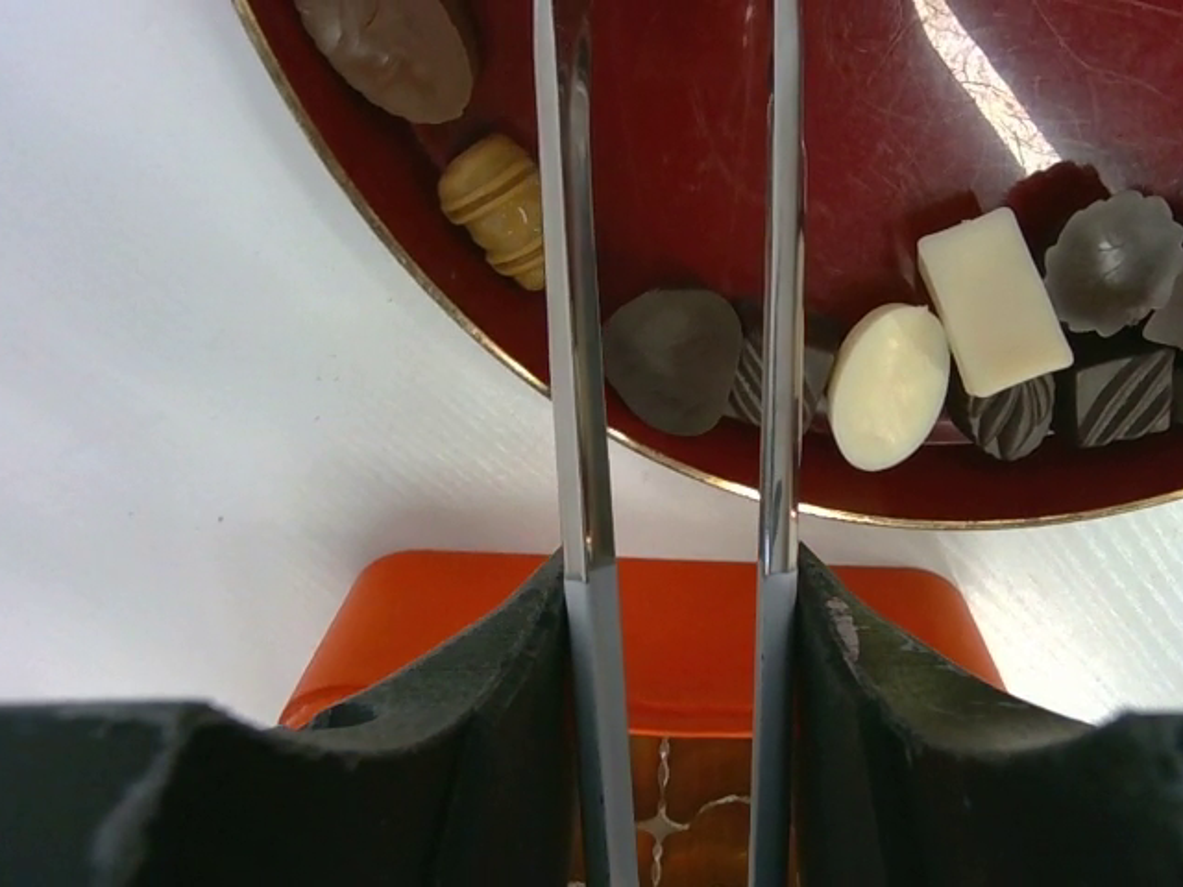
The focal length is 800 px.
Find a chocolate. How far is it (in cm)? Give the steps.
Location: (396, 45)
Edges: (329, 61), (475, 61)
Size in the image = 475 - 329 = 146 px
Real size ≈ 2.7 cm
Distance from the camera = focal length × real size / size in the image = 800 × 2.7 / 146 = 14.8 cm
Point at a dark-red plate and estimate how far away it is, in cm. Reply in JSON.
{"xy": [973, 93], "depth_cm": 16.6}
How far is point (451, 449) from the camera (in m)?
0.211
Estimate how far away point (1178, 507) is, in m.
0.223
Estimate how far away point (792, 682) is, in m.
0.109
